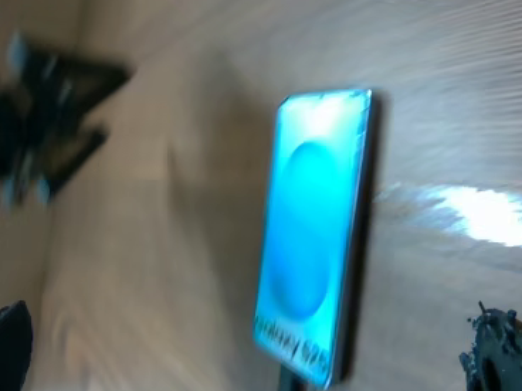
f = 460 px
**Tell me if the tool tip is pointed at the phone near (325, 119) with no more than 1.4 cm of miss. (Y/N)**
N

**What's the remaining forward stroke to the phone?**
15 cm

